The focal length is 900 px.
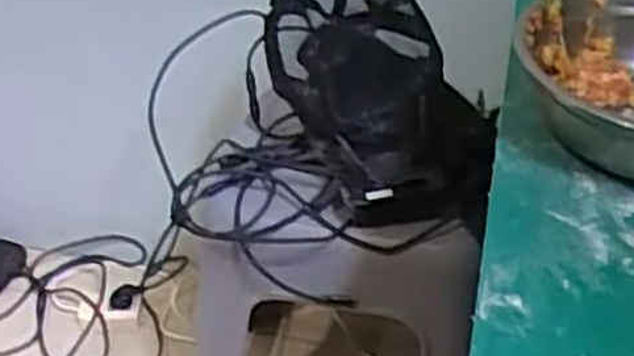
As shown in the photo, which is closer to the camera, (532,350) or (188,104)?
(532,350)

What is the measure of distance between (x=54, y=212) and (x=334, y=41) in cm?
70.7

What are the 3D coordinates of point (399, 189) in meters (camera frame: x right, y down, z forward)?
(0.079, 0.011, 0.852)

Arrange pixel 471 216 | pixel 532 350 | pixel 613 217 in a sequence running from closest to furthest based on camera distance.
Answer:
1. pixel 532 350
2. pixel 613 217
3. pixel 471 216

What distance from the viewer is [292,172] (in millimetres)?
911

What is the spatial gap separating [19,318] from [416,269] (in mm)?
769

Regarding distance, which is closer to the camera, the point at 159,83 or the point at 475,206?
the point at 475,206

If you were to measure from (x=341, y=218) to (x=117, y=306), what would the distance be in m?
0.609

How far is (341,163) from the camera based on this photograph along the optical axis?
890mm

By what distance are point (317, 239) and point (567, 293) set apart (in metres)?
0.405

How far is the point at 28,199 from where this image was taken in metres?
1.446

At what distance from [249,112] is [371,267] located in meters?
0.247

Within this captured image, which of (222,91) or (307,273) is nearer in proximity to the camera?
(307,273)

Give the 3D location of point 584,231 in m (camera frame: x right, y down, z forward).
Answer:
(0.153, 0.031, 0.503)

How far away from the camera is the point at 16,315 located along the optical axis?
138.7cm

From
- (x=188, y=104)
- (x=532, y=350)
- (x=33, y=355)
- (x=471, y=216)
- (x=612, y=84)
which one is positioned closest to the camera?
(x=532, y=350)

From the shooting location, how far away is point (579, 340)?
437mm

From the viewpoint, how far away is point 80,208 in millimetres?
1436

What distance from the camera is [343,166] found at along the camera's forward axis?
0.889 metres

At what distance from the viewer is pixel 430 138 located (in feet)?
2.806

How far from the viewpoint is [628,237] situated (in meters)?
0.501

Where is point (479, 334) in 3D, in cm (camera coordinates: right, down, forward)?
(8.1, 7.8, 44.0)

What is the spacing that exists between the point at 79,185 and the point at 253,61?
0.565 m
